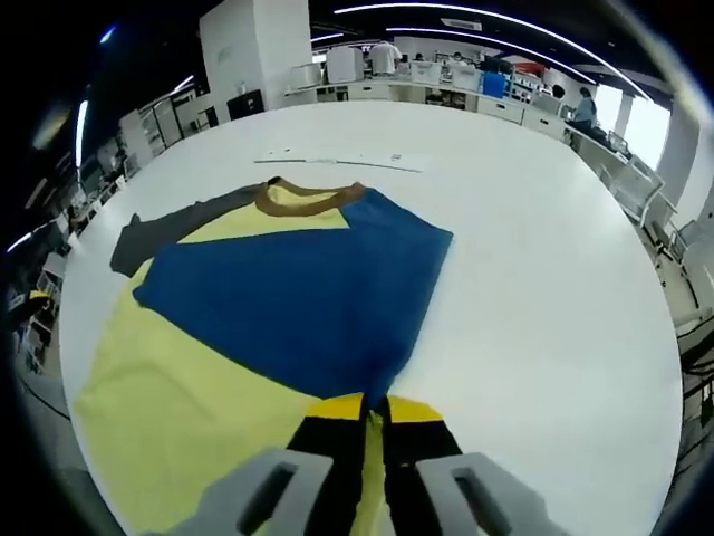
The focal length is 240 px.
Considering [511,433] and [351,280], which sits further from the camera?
[351,280]

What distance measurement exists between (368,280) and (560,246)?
21.1cm

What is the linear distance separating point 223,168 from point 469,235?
461 mm

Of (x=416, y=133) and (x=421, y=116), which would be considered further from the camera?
(x=421, y=116)

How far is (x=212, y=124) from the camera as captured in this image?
2.113 m

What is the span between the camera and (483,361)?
0.128m

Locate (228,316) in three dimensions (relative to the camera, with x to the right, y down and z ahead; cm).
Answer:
(-10.0, 2.2, 14.4)

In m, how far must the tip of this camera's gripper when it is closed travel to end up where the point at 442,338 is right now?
0.042

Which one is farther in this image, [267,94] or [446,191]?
[267,94]

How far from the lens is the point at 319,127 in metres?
0.453

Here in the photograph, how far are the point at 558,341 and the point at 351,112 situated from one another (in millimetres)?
714

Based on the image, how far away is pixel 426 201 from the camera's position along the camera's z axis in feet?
0.760

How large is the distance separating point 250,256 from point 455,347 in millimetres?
169

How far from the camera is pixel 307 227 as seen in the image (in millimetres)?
204

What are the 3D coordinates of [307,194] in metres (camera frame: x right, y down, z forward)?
(-0.070, -0.101, 0.243)

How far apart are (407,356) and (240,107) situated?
2841 mm

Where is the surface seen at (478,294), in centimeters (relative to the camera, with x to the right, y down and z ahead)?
(7.9, 0.7, 15.8)

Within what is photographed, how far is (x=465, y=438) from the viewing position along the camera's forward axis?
101mm

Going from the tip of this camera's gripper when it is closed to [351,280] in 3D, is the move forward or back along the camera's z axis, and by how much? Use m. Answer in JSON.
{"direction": "forward", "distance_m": 0.028}

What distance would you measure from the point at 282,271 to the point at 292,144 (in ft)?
1.172

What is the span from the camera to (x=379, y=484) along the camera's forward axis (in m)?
0.085

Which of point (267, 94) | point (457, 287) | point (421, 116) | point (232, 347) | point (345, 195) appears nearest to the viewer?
point (232, 347)

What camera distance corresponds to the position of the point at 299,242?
7.12 inches

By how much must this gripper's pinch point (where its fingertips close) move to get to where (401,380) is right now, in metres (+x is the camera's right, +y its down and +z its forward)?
(0.006, -0.002, -0.003)

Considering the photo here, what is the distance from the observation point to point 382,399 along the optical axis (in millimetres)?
107

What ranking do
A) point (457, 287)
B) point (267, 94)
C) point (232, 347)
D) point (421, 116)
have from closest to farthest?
point (232, 347) → point (457, 287) → point (421, 116) → point (267, 94)

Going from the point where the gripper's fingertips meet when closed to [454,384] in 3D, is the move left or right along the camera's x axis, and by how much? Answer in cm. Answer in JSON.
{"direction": "right", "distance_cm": 3.8}
